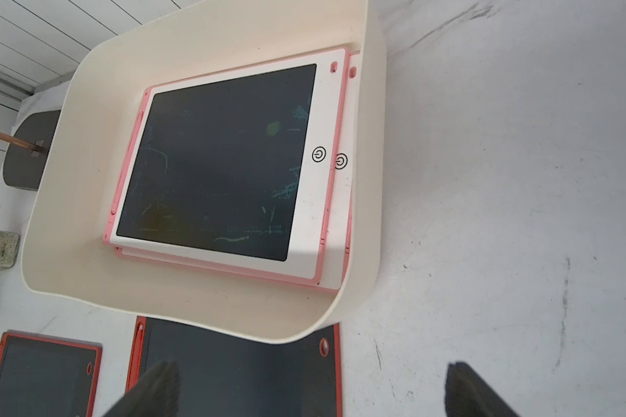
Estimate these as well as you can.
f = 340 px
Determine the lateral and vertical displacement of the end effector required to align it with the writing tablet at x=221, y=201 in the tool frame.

8.5 centimetres left and 6.4 centimetres down

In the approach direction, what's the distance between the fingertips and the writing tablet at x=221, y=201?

about 21.4 centimetres

